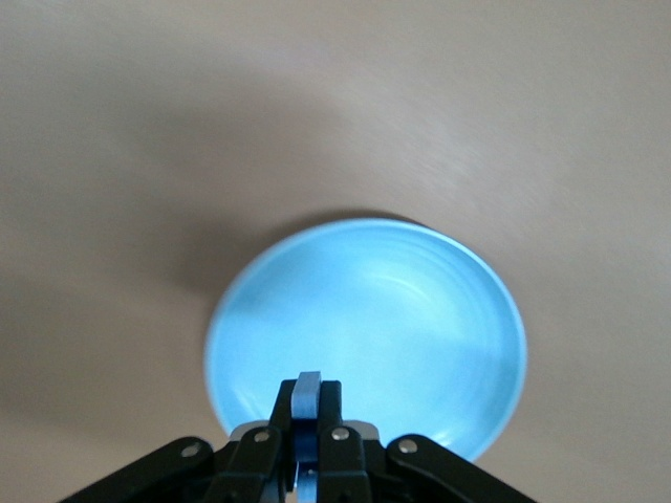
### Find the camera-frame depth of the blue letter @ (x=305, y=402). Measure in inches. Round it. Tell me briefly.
It's about 5 inches away.

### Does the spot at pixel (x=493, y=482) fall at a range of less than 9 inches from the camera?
Yes.

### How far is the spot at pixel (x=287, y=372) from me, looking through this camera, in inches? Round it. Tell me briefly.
11 inches from the camera.

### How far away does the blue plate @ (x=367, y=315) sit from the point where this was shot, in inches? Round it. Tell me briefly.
It's 10 inches away.

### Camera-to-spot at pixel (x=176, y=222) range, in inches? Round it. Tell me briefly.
I'd say 10 inches.

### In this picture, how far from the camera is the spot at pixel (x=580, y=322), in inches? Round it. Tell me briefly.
The spot at pixel (x=580, y=322) sits about 11 inches away.

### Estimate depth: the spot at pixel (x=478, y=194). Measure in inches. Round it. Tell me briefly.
Depth: 10 inches.

